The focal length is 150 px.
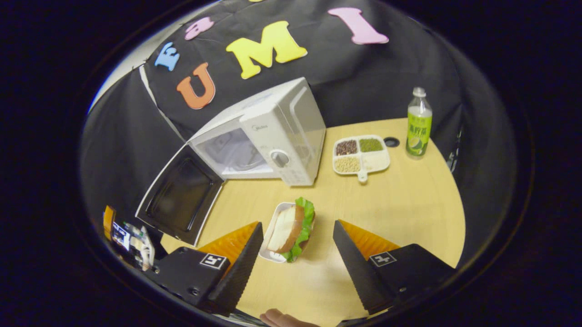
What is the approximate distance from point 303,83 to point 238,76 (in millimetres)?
387

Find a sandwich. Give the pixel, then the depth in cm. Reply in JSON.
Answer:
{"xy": [291, 227], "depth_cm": 19.2}

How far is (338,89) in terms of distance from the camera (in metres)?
0.508

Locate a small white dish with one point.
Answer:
(272,227)

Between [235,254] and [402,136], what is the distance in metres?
0.529

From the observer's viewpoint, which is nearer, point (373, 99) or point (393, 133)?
point (393, 133)

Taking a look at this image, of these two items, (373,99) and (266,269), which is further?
(373,99)

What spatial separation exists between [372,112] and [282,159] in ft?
1.672

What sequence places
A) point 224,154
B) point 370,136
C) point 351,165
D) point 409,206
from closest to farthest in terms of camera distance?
point 409,206
point 351,165
point 370,136
point 224,154

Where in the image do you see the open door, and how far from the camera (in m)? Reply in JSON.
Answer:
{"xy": [179, 200], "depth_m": 0.381}

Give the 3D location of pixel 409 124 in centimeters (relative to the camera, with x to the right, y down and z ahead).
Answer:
(26.7, -10.9, 23.9)

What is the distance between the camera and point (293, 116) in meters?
0.297

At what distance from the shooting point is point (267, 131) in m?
0.269

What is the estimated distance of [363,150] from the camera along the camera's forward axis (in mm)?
389

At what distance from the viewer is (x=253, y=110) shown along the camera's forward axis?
26.3cm

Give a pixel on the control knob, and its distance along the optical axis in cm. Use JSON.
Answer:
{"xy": [279, 158], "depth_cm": 31.4}

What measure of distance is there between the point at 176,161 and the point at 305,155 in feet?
1.477

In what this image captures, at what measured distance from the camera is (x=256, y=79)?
0.547 metres

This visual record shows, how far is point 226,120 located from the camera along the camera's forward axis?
309 millimetres

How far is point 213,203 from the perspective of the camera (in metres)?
0.502

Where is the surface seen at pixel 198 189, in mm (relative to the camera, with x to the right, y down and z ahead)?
(-369, 101, 467)

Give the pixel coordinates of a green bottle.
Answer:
(418, 123)
